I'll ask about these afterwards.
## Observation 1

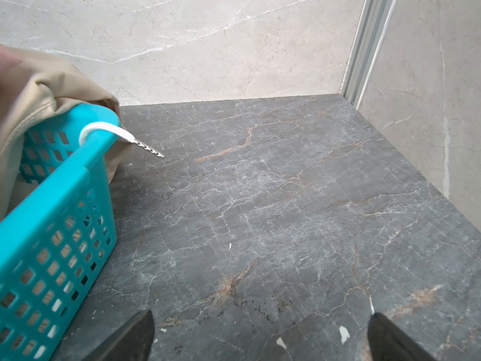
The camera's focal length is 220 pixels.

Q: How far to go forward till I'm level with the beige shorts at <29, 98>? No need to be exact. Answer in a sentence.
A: The beige shorts at <29, 98> are 9 cm ahead.
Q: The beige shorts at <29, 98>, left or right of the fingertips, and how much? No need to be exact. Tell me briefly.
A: Approximately 14 cm left.
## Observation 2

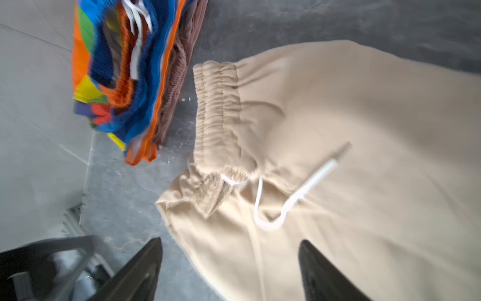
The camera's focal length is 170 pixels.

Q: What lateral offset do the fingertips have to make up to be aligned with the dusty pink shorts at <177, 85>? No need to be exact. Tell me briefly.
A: Looks like 9 cm left.
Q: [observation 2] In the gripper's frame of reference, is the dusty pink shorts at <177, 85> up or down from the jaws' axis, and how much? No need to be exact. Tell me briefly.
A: Target offset 5 cm up.
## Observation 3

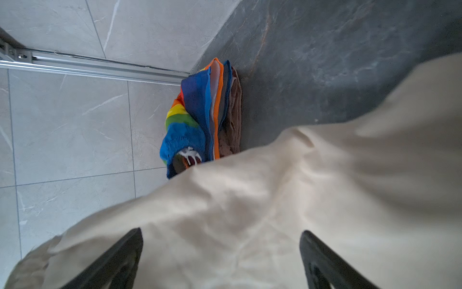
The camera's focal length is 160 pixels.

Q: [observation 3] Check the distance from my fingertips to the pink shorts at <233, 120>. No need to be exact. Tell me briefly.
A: Around 20 cm, I'd say.
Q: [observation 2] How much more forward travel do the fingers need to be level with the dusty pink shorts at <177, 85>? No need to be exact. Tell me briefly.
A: 24 cm ahead.
